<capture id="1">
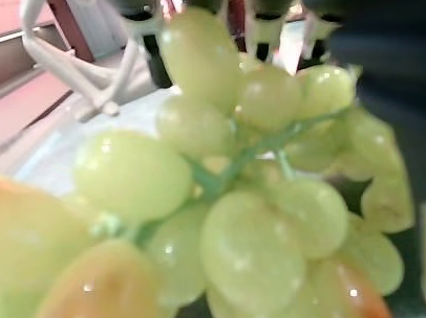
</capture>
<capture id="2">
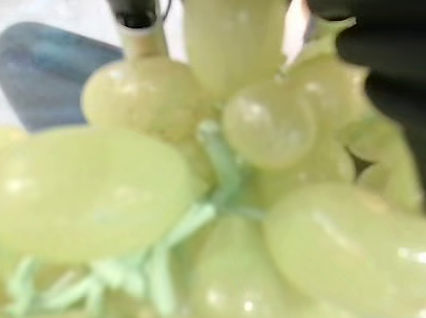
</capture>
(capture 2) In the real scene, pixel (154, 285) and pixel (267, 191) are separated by 0.044 m, point to point.
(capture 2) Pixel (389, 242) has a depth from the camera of 0.077 m.
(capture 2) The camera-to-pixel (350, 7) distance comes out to 0.061 m.
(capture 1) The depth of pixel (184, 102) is 0.090 m.
